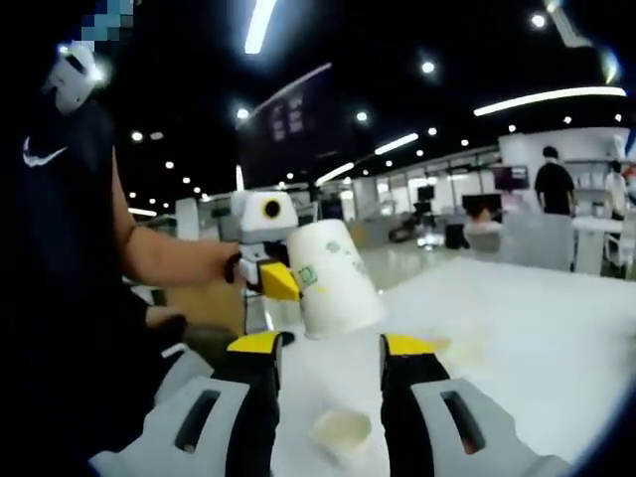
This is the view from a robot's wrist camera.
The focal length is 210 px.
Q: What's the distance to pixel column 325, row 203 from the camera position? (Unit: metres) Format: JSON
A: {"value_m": 6.2}
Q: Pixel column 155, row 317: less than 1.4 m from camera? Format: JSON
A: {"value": true}
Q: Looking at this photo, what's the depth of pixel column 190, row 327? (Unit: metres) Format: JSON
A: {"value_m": 0.8}
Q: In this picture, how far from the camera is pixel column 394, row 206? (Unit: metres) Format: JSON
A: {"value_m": 5.6}
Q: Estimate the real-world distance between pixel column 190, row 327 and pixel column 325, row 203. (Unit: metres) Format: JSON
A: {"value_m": 5.6}
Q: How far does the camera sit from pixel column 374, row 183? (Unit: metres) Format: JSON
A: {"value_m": 5.7}
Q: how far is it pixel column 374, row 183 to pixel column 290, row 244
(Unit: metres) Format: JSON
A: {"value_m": 5.9}
